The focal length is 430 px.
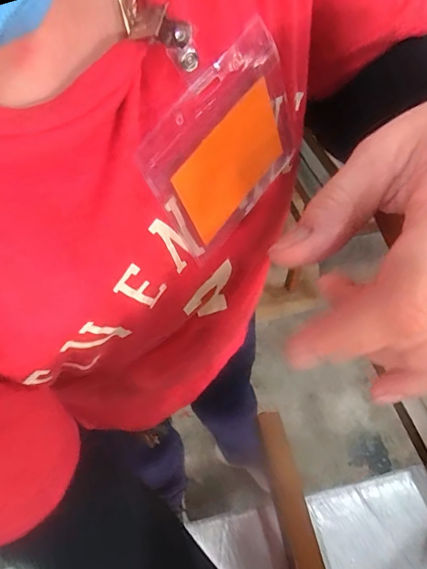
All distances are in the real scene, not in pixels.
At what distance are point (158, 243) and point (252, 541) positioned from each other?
0.496 m

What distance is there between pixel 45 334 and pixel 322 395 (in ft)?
4.377

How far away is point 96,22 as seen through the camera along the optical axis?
0.576 ft

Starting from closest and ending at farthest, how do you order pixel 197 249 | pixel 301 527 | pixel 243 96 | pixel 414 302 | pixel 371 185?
pixel 414 302 → pixel 371 185 → pixel 243 96 → pixel 197 249 → pixel 301 527

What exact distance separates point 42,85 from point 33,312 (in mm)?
95

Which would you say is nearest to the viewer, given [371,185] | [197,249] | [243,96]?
[371,185]

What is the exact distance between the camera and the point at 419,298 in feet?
0.393

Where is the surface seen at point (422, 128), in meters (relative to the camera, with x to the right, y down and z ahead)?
(0.072, -0.054, 0.148)

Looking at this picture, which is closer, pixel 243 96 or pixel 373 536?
pixel 243 96

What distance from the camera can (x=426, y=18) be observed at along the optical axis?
0.284 meters

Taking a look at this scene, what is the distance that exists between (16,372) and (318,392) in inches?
52.20

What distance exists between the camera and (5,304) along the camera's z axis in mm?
184

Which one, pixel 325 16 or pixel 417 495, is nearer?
pixel 325 16

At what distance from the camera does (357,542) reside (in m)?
0.555

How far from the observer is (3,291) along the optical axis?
0.181 meters

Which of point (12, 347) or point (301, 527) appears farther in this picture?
point (301, 527)

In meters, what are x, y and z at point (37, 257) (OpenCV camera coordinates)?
(-0.075, -0.012, 0.183)

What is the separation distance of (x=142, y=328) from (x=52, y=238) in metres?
0.092

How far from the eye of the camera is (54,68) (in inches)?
6.95

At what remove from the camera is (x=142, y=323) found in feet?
0.822

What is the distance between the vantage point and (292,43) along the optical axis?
0.233 meters

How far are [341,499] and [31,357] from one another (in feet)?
1.772

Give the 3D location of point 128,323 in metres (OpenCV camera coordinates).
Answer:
(-0.047, 0.022, 0.238)
